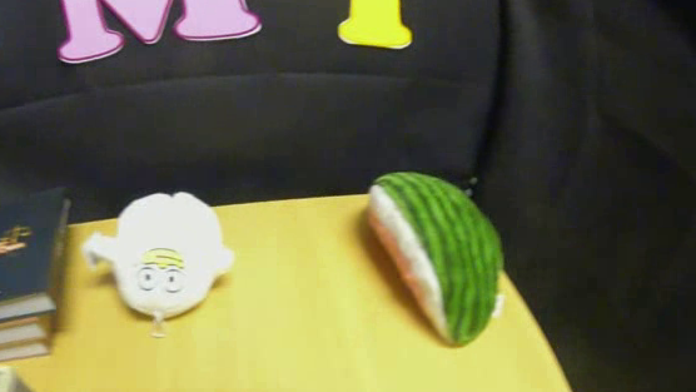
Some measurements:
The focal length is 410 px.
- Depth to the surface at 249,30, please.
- 70.4 centimeters
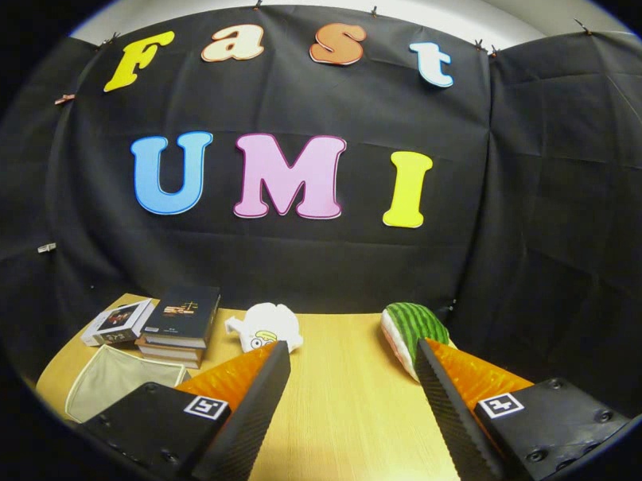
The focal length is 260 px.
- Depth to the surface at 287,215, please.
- 88.0 centimeters
